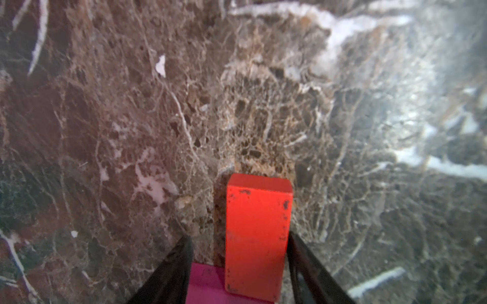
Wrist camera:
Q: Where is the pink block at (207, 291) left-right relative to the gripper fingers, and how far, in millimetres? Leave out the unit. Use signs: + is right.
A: -18
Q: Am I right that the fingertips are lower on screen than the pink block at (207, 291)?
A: no
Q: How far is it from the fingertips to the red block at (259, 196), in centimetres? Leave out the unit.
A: 3.7
